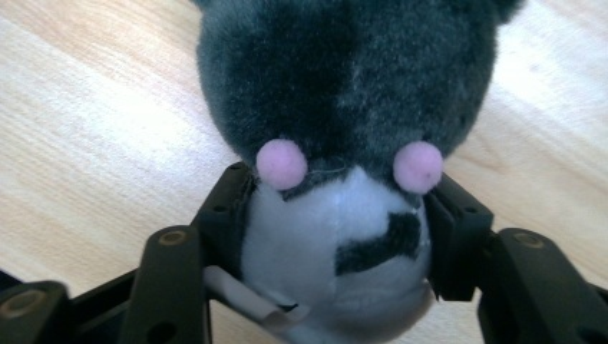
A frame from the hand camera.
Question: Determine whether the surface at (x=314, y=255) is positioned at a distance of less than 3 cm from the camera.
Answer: no

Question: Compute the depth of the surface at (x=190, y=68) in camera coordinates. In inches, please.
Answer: 4.3 in

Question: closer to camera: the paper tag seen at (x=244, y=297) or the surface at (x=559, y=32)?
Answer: the paper tag seen at (x=244, y=297)

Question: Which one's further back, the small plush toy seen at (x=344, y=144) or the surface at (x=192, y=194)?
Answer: the surface at (x=192, y=194)

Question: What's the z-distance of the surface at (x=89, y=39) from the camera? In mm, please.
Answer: 110 mm

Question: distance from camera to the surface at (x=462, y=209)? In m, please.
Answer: 0.071 m

